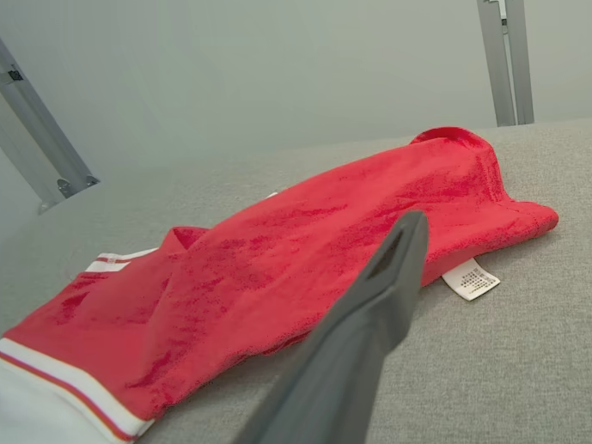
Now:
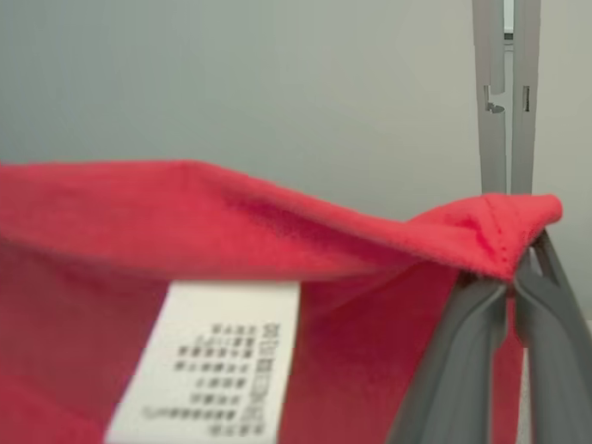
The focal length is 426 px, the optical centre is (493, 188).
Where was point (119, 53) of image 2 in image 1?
[206, 9]
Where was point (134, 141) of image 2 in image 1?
[220, 87]
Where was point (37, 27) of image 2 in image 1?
out of view
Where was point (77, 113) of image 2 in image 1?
[172, 71]
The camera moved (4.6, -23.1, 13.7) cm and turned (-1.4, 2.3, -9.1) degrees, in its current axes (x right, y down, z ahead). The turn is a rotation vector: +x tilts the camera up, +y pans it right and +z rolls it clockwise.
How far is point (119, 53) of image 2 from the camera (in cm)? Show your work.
Match in image 1: (206, 9)
Lens distortion: too large to triangulate
Depth ≈ 59.0 cm
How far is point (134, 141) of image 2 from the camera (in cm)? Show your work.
Match in image 1: (220, 87)
Lens distortion: too large to triangulate
Depth ≈ 67.1 cm
